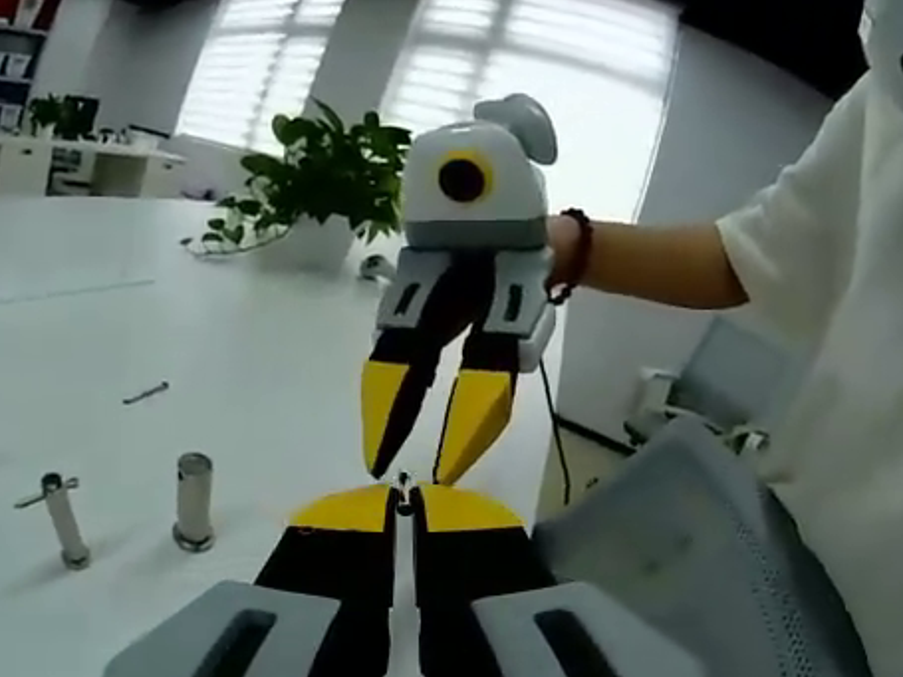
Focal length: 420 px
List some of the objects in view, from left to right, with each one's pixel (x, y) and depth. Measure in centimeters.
black computer monitor: [80, 114]; 252.2 cm
metal cylinder: [191, 531]; 19.6 cm
green potted plant: [332, 183]; 81.7 cm
gray mesh chair: [735, 378]; 143.0 cm

